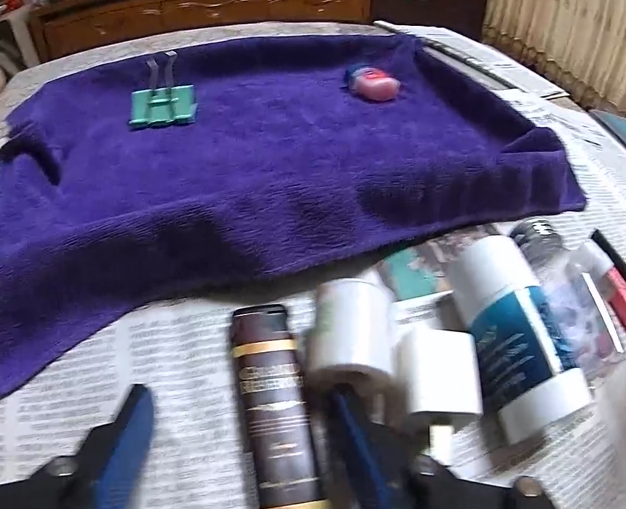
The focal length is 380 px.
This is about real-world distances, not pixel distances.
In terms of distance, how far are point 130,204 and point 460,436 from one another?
0.597 ft

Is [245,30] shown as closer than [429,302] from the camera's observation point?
No

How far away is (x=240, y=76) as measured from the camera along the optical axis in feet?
0.948

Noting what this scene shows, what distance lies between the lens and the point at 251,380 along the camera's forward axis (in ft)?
0.385

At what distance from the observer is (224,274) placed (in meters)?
0.140

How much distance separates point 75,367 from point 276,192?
101 millimetres

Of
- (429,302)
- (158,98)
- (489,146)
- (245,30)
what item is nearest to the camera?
(429,302)

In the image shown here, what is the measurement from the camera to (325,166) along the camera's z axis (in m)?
0.210

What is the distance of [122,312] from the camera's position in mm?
135

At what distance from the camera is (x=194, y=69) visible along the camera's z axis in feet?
0.890

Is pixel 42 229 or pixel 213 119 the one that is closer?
pixel 42 229

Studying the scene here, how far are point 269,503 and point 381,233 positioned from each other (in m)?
0.114

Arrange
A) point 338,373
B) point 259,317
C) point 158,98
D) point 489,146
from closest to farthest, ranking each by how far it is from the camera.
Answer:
point 338,373 → point 259,317 → point 158,98 → point 489,146

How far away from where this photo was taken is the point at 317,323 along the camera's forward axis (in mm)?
122

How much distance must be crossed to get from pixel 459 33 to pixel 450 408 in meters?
2.951

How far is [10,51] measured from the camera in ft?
4.034

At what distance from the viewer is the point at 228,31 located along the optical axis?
0.428 metres

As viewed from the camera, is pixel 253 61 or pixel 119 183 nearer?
pixel 119 183

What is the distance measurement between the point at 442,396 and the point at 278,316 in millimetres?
64

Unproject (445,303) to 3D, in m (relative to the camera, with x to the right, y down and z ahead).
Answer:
(0.059, 0.020, 0.160)

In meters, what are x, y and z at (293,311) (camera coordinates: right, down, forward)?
(-0.008, 0.022, 0.147)

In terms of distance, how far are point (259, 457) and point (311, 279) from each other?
77mm

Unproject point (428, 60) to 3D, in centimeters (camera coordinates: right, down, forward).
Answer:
(11.4, -18.1, 31.0)
